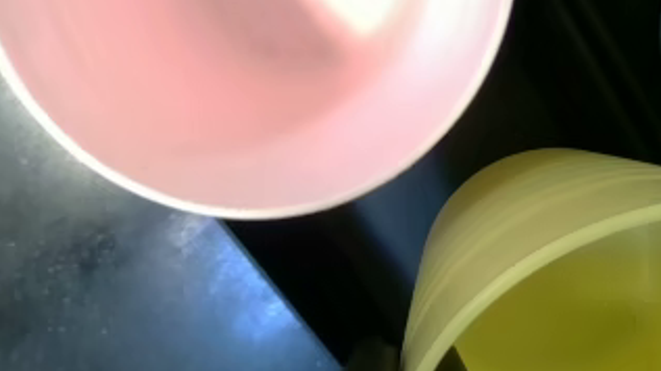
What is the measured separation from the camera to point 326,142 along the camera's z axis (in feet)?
0.38

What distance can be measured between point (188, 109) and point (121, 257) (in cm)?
9.5

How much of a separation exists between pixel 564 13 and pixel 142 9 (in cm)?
11.7

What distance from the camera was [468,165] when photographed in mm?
191

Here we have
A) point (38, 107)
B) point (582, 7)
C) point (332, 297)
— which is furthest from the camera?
point (332, 297)

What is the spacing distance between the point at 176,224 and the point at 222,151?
0.296ft

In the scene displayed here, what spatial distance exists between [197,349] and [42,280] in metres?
0.05

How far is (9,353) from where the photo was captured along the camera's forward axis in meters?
0.20

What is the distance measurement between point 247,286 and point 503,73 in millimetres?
96

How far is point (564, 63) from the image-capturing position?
18.5cm

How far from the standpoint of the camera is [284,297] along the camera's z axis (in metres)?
0.20

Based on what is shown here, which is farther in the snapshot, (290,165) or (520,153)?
(520,153)

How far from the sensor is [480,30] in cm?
9.8

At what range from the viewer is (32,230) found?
0.20 m

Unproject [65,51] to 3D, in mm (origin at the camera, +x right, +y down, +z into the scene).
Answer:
(-38, -20, 100)

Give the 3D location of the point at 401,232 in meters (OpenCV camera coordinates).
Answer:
(0.021, 0.014, 0.196)

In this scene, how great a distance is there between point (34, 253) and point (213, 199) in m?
0.12

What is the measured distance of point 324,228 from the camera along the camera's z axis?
0.20 metres

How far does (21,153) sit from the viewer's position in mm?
190

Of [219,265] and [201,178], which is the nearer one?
[201,178]

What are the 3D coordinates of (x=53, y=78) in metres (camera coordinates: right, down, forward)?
(-0.039, -0.015, 0.097)

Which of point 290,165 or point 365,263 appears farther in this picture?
point 365,263

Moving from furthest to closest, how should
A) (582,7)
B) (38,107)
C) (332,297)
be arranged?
(332,297) > (582,7) > (38,107)
